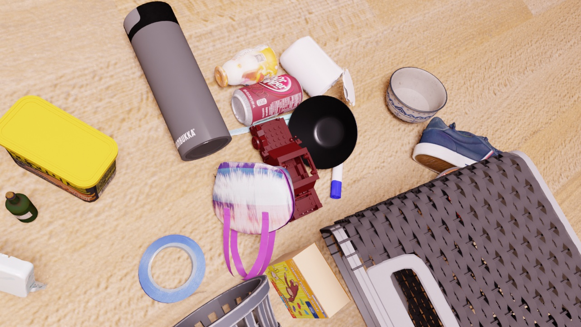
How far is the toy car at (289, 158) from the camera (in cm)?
67.7
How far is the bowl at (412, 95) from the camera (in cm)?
82.1
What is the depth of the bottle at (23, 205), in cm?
50.9
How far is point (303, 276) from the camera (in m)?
0.574
